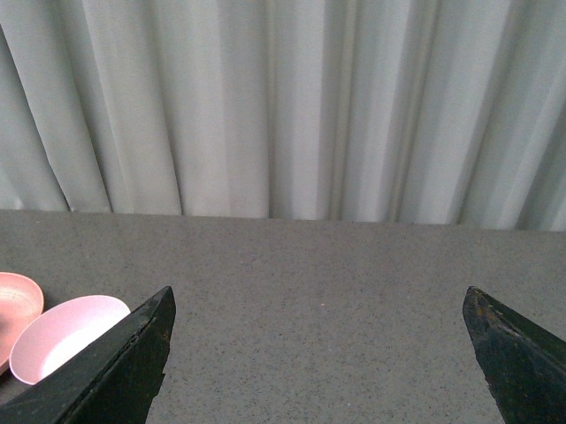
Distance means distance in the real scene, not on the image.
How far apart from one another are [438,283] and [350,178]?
0.255 m

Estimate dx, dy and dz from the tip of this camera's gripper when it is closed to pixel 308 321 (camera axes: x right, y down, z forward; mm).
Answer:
(25, 119, 372)

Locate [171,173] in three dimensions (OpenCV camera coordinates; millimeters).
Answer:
(-213, -81, 666)

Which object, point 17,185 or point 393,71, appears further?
point 17,185

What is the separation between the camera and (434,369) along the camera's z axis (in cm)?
41.0

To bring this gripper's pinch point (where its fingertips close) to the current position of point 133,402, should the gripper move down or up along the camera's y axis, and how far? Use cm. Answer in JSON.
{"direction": "down", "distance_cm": 1.9}

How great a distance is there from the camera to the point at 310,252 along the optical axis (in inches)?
23.88

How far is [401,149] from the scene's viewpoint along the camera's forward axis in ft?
2.144

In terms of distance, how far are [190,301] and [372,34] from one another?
496 mm

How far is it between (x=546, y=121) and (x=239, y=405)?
640 millimetres

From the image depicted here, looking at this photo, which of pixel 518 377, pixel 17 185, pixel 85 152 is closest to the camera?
pixel 518 377

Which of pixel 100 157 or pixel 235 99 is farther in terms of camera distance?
pixel 100 157

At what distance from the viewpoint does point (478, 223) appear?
2.388ft

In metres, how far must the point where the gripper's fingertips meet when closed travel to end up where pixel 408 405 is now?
0.349

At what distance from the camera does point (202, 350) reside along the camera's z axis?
0.431 meters

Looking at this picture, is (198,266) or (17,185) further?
(17,185)

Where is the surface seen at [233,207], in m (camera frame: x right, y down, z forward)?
(-0.099, -0.018, 0.696)

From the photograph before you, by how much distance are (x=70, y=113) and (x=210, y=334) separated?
45.4cm

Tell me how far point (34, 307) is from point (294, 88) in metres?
0.505

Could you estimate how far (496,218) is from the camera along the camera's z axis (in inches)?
27.39

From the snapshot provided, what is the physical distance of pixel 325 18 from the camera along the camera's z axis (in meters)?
0.520

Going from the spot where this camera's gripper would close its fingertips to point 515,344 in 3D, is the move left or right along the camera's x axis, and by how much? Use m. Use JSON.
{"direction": "right", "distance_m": 0.045}

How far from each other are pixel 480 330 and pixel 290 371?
352 mm

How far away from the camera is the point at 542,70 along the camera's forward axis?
55.5 cm

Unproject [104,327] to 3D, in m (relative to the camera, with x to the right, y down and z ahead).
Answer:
(-0.229, 0.143, 0.448)

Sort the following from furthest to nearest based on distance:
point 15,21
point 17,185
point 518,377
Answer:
point 17,185 > point 15,21 > point 518,377

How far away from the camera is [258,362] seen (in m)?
0.417
